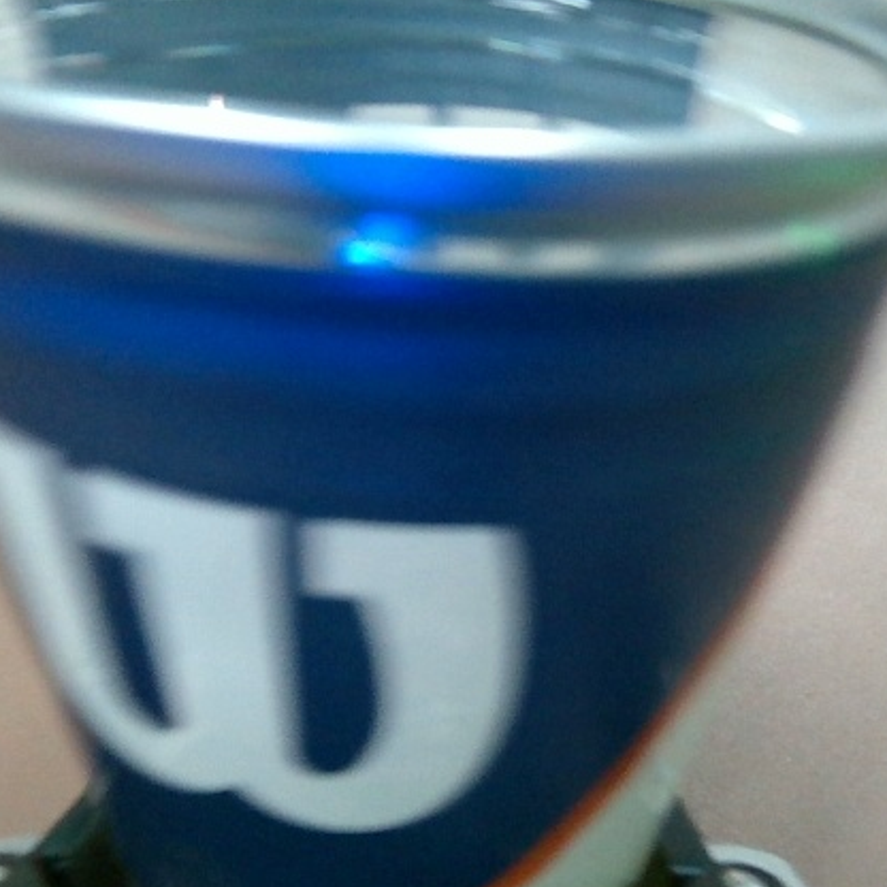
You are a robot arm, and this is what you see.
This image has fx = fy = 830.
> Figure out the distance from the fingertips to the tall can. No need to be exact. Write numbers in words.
ninety-three millimetres
